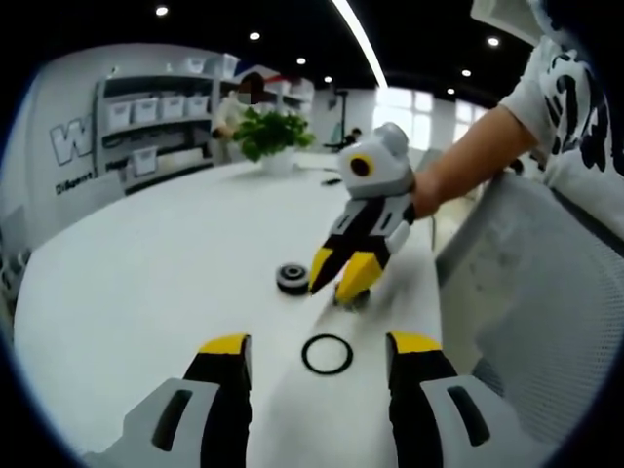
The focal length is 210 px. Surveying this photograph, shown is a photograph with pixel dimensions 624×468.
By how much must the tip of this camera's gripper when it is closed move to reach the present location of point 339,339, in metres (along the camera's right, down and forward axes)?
(0.020, 0.038, 0.067)

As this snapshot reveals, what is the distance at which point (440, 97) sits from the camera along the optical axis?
3480 millimetres

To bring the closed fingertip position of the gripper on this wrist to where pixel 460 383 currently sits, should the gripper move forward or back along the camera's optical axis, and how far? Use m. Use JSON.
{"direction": "back", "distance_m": 0.069}

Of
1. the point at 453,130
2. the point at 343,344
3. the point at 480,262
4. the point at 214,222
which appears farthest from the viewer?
the point at 453,130

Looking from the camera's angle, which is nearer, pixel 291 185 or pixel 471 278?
pixel 471 278

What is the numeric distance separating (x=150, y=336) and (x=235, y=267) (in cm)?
15.7

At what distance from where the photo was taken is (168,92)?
5.122 feet

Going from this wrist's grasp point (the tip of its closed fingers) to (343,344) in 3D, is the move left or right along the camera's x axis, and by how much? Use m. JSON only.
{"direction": "right", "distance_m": 0.023}

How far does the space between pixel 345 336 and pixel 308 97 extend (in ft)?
16.352

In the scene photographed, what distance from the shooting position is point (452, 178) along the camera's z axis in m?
0.244

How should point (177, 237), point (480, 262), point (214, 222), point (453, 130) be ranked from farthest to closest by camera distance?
point (453, 130)
point (214, 222)
point (177, 237)
point (480, 262)

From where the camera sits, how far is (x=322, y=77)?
4.150 meters

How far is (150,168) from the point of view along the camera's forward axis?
5.346 feet

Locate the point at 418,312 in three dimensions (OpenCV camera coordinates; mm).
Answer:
(121, 86, 211)

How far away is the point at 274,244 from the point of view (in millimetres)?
341

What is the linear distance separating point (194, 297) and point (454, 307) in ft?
1.190

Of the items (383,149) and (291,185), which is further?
(291,185)

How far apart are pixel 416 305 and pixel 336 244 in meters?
0.126

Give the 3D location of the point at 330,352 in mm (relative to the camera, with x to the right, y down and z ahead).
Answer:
(13, 104, 171)

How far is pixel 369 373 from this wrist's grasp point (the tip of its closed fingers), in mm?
80

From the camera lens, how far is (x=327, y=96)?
4.402 metres

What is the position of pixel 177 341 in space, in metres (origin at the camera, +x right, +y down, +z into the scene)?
(-0.141, 0.105, 0.159)

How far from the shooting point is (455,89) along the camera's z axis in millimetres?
3022

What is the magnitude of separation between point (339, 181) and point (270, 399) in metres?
0.742

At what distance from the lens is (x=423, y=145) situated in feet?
13.502

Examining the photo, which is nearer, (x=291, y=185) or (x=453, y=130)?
(x=291, y=185)

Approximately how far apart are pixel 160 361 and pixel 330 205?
0.480 metres
